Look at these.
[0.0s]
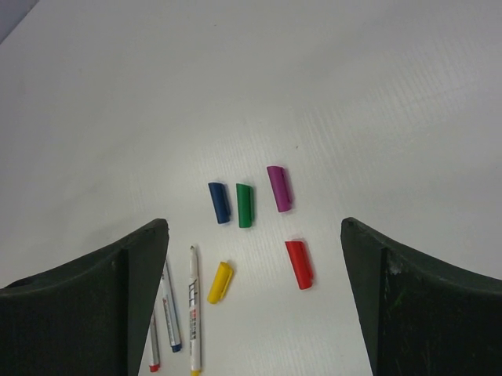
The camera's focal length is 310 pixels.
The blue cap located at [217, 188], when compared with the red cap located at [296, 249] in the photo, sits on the left.
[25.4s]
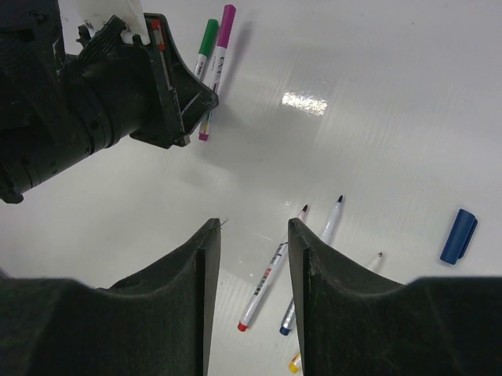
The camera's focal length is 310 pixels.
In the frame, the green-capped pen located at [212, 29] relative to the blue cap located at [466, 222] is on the left.
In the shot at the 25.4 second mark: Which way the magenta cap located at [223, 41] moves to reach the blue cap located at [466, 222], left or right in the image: right.
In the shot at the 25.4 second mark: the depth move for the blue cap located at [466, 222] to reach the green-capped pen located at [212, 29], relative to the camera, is farther
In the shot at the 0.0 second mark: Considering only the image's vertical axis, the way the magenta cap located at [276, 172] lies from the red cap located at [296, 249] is up.
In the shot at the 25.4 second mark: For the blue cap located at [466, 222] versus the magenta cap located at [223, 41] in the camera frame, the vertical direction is down.
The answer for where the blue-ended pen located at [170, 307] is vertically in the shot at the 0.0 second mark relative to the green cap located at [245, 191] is down.
